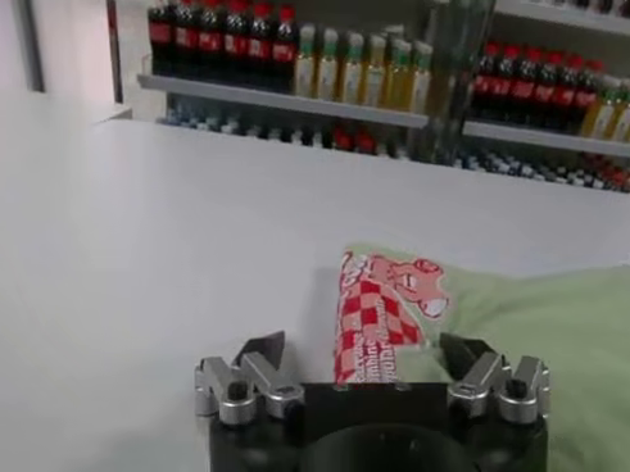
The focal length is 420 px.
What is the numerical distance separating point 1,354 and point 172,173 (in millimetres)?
252

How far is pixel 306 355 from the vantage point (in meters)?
0.229

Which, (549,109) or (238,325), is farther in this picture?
(549,109)

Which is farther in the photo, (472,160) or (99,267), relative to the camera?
(472,160)

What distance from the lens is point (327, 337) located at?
0.244 metres

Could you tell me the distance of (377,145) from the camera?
151.6cm

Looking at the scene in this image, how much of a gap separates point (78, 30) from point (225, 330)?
213.9 cm

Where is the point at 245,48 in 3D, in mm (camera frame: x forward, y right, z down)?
(1278, -205, -559)

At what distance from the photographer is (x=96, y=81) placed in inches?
78.23

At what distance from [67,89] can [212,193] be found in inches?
78.81

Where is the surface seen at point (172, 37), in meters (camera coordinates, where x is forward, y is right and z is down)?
(1.273, -0.418, -0.583)

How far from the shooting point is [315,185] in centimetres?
45.1

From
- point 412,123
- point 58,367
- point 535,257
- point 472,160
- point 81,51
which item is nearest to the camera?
point 58,367

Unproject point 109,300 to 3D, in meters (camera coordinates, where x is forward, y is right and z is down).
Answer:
(0.249, -0.118, 0.037)

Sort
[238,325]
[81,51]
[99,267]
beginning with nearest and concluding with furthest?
[238,325]
[99,267]
[81,51]

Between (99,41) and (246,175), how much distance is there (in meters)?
1.881

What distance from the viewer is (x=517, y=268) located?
0.345 meters

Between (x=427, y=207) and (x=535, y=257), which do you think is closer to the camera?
(x=535, y=257)

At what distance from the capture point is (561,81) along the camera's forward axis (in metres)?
1.313

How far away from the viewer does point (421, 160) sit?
140.6 centimetres

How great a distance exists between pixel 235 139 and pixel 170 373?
0.405 meters

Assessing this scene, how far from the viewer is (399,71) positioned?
1.302 metres

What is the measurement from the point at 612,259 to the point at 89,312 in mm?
434
